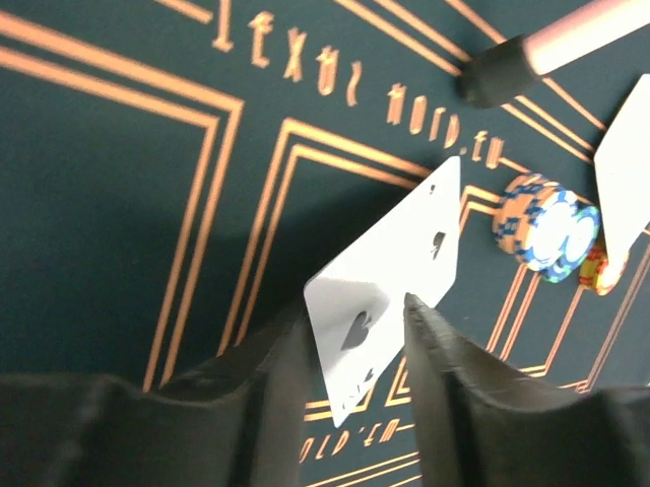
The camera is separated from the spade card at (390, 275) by 14.8 centimetres.
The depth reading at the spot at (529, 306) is 25.5 centimetres.
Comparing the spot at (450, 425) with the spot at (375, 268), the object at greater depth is the spot at (375, 268).
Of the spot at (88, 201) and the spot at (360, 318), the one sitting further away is the spot at (360, 318).
